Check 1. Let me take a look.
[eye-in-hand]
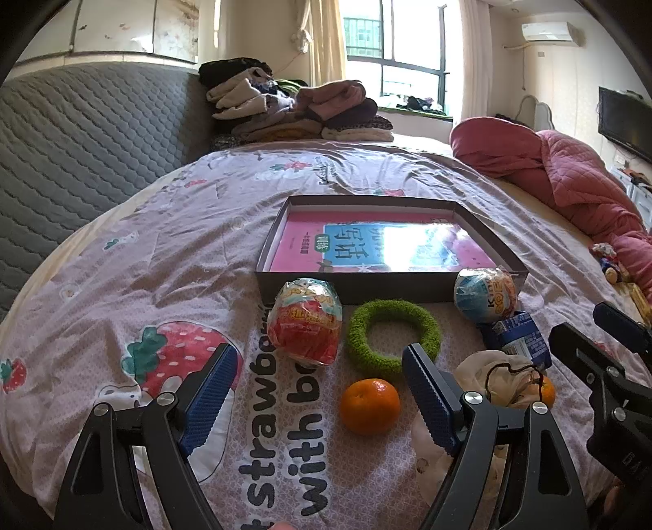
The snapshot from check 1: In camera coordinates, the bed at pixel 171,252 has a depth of 30.8 cm.
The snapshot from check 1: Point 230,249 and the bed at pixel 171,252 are 9.3 cm apart.
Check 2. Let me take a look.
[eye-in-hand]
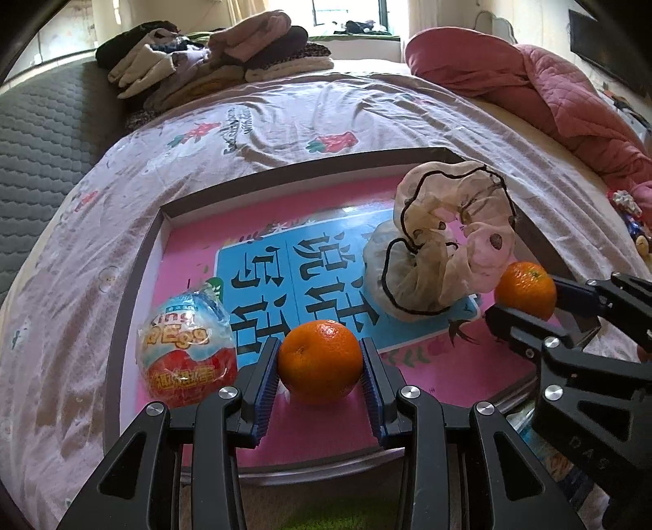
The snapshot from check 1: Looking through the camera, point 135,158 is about 61.7 cm away.
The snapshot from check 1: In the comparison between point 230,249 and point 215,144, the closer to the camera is point 230,249.
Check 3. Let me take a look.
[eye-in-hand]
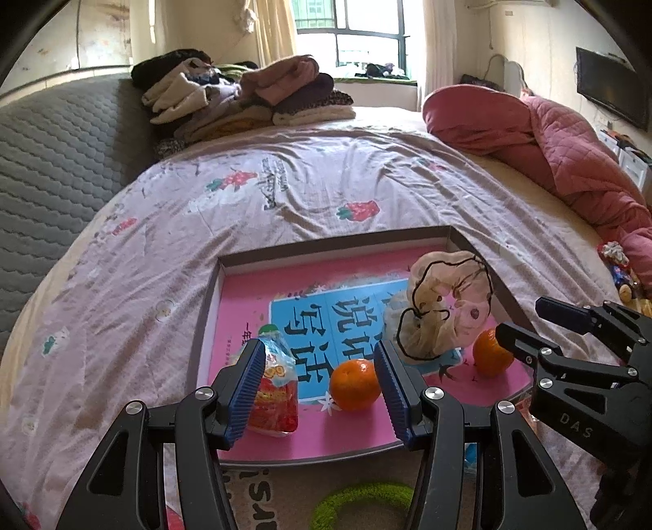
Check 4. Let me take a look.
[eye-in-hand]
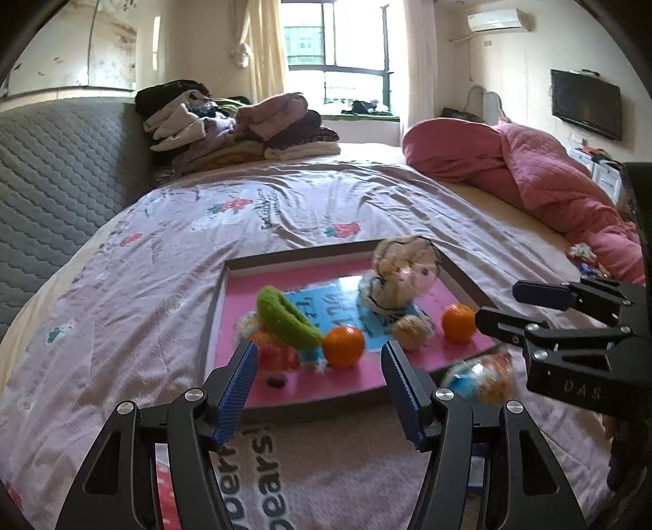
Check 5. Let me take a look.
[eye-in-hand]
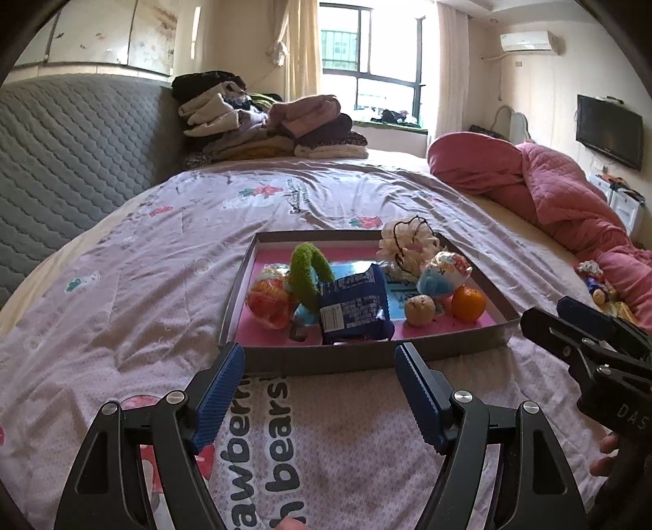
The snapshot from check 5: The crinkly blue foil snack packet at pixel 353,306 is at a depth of 20.2 cm.
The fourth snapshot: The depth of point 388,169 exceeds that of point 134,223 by 20.9 cm.
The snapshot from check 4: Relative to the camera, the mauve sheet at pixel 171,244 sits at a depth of 43.2 cm.
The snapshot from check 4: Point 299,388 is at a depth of 20.4 cm.
